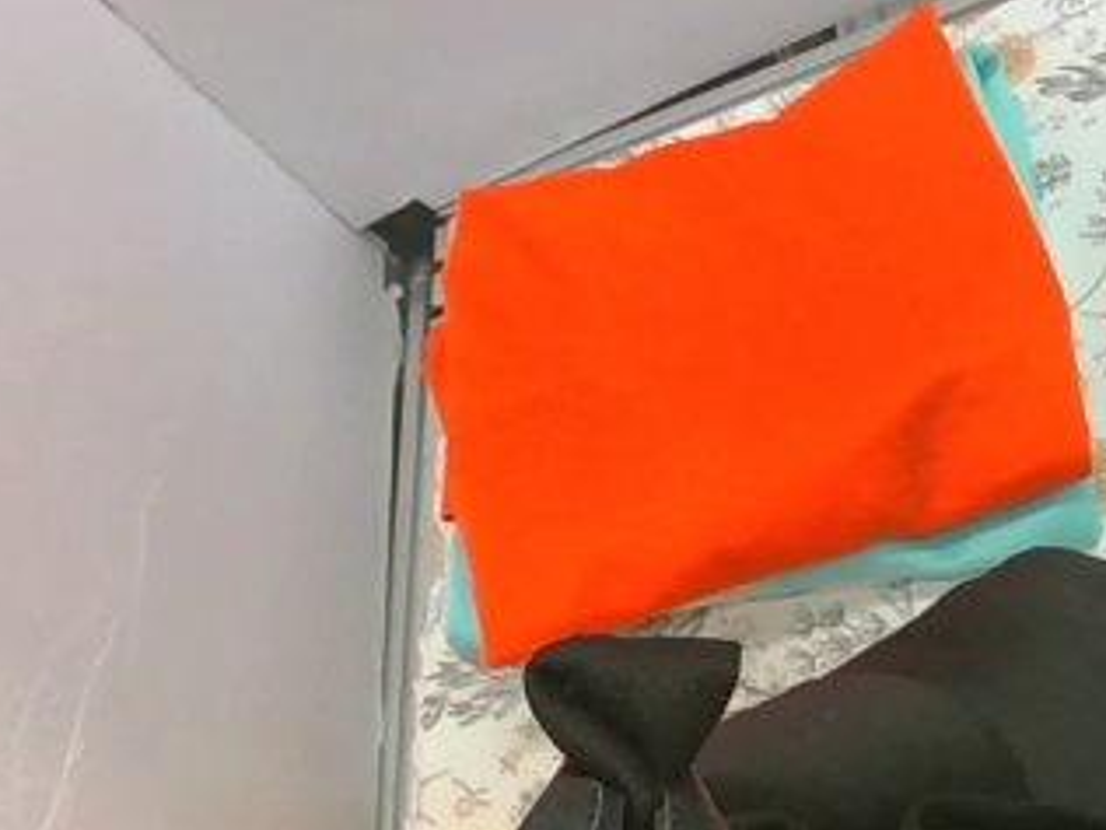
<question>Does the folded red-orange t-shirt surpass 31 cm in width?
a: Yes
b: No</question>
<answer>b: No</answer>
